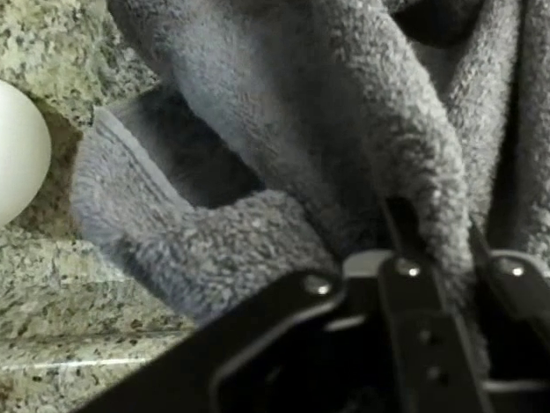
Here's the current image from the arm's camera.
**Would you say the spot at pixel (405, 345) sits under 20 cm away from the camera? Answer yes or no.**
Yes

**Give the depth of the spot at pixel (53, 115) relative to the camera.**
55 cm

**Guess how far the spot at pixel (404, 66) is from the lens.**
16 cm

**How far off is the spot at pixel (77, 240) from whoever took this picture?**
61 cm

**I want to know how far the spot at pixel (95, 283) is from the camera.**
63 cm

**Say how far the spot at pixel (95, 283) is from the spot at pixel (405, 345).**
57 cm

